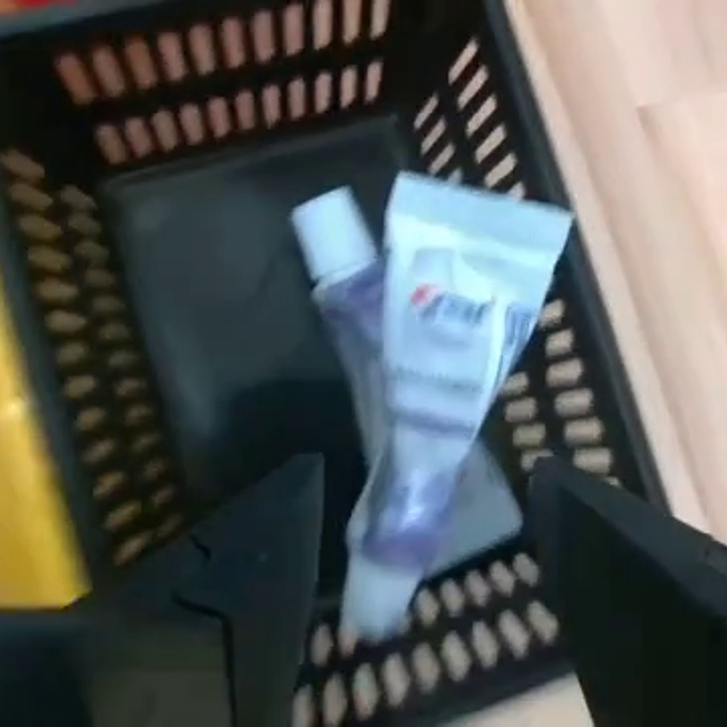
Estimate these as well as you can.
tool tip to the toothpaste tube at (475,241), distance please
1) 7.7 centimetres
2) 5.1 centimetres
2)
which way to nudge the arm for the black basket at (162,118), left or right
1) left
2) right
1)
Along the direction of approach, how far does the black basket at (162,118) lie ahead of the tips?
1) 10.3 centimetres
2) 14.7 centimetres
3) 7.2 centimetres
4) 21.0 centimetres
3)
